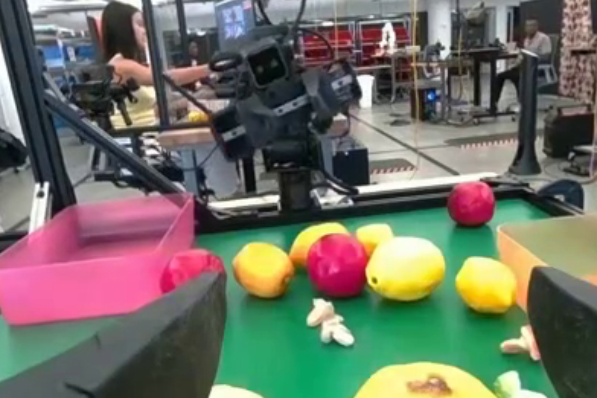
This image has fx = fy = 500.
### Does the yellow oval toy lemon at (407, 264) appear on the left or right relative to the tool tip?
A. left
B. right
B

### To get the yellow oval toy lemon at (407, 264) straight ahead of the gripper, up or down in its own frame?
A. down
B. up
A

